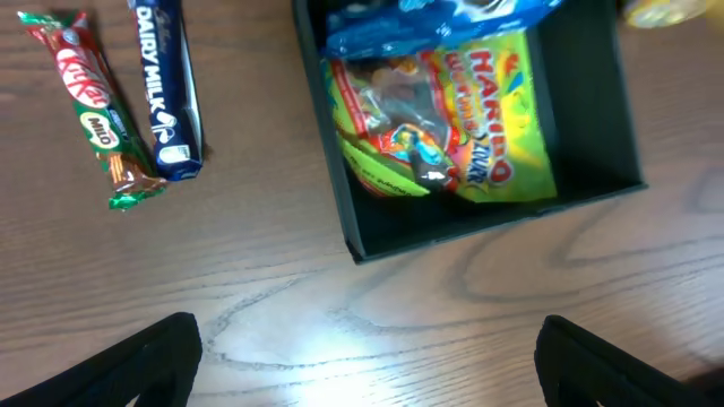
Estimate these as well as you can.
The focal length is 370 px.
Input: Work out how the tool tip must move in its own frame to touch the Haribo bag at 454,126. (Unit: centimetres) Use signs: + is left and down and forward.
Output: -6.7, -0.4, +20.0
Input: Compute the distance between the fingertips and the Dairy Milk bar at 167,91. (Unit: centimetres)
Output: 23.5
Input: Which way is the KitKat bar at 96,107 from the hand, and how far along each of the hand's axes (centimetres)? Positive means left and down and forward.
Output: +18.0, -2.2, +17.7
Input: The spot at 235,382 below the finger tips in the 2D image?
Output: yes
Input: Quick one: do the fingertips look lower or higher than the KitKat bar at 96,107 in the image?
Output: lower
